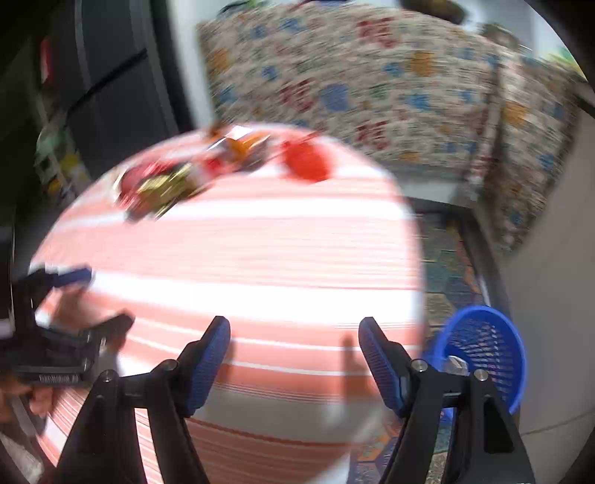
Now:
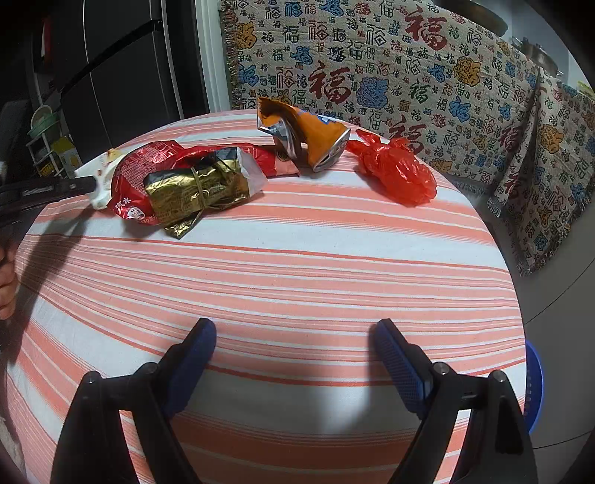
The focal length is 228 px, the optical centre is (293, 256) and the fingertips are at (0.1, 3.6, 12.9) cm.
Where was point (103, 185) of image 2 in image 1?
[114, 191]
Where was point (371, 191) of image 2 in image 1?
[286, 177]
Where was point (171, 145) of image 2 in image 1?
[156, 160]
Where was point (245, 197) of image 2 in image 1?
[198, 189]
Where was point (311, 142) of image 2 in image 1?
[237, 150]
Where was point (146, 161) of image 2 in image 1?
[140, 172]
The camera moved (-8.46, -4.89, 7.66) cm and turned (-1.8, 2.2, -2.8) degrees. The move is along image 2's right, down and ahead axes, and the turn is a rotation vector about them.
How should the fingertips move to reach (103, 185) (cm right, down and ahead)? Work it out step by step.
Same point in image 1: (114, 191)
Lens distortion: too large to triangulate
Depth ≈ 19.0 cm
Right of the camera ≈ -22.6 cm
Down from the camera ≈ -8.4 cm
From the fingertips = (right, down, depth) − fingertips = (-22.6, -8.4, 19.0) − (0.1, 3.6, 12.9) = (-22.7, -12.0, 6.1) cm
Between the fingers? no
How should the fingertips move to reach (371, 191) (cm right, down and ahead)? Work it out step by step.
Same point in image 1: (286, 177)
Lens distortion: small
Without the rotation = (286, 177) rotated by (1.8, -2.2, 2.8) degrees = (281, 168)
Parallax in x = 281 − 371 = -90 px
Pixels from centre = 281 − 293 = -12 px
Depth = (focal length × move right − pixels from centre × move ahead) / parallax = (228 × (-8.46) − (-12) × 7.66) / (-90) = (-1928.88 − (-91.92)) / (-90) = -1836.96 / (-90) = 20.4 cm
Right of the camera ≈ 7.4 cm
Down from the camera ≈ -6.2 cm
From the fingertips = (right, down, depth) − fingertips = (7.4, -6.2, 20.4) − (0.1, 3.6, 12.9) = (7.3, -9.8, 7.5) cm
Between the fingers? no
